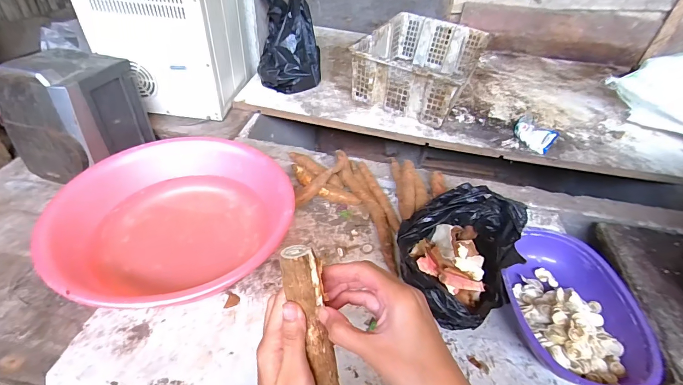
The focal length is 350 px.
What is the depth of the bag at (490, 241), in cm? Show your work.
Endpoints: (461, 183), (461, 330)
Actual span ~ 27.9 cm
Span in pixels = 330 - 183 = 147 px
Distance = focal length * actual span / span in pixels = 350 * 27.9 / 147 = 66.4 cm
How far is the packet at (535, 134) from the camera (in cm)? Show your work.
Endpoints: (515, 123), (552, 145)
Actual span ~ 11.8 cm
Span in pixels = sqrt((552 - 515)**2 + (145 - 123)**2) = 43 px
Distance = focal length * actual span / span in pixels = 350 * 11.8 / 43 = 96.0 cm
